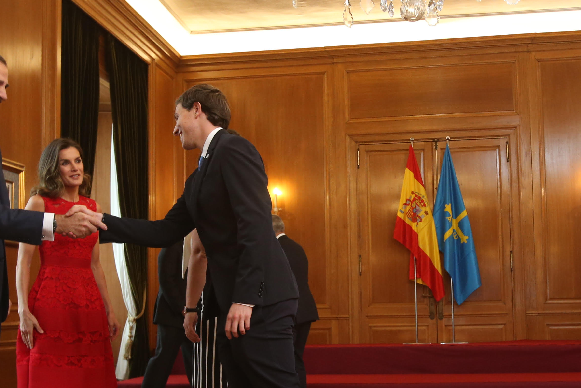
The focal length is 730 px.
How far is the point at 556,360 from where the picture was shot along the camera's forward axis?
21.4 ft

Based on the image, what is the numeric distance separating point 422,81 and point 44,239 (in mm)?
6300

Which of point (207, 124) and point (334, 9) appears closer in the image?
point (207, 124)

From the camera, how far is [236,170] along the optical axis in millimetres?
2481

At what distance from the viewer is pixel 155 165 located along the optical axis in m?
8.15

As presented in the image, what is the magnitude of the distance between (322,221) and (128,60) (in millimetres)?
2675

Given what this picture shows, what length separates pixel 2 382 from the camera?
192 inches

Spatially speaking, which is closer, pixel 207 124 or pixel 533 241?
pixel 207 124

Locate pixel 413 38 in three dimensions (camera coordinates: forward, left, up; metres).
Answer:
(8.45, -1.43, 1.78)

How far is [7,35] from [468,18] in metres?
5.05

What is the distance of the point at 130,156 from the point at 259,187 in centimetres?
531

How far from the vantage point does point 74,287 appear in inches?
127

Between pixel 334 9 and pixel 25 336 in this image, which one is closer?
pixel 25 336

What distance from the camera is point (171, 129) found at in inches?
358

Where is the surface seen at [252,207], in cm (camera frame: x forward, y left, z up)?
(243, 13, -5)

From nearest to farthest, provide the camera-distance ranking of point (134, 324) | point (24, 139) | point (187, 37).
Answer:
point (24, 139), point (134, 324), point (187, 37)

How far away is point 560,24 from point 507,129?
1.35 m

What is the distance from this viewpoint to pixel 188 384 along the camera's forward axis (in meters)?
5.99

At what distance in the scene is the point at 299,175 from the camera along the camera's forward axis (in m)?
8.43

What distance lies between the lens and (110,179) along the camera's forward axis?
876 cm

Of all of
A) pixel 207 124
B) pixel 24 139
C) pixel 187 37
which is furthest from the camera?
pixel 187 37

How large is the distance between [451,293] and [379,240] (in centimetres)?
101

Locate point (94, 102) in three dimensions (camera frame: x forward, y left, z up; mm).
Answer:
(6723, 1737, 802)
